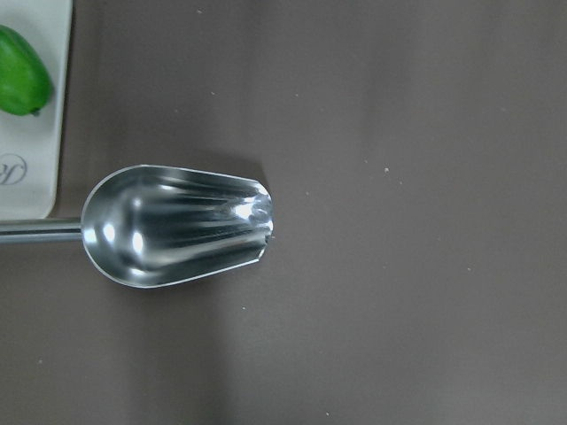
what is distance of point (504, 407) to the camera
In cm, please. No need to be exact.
approx. 40 centimeters
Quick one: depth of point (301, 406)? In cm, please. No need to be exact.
approx. 39 centimeters
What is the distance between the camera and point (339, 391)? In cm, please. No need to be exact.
approx. 39 centimeters
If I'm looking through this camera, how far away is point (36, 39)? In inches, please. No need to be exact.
approx. 13 inches
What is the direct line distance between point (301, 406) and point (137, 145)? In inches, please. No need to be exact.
approx. 11 inches
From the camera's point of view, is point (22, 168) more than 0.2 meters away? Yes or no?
yes
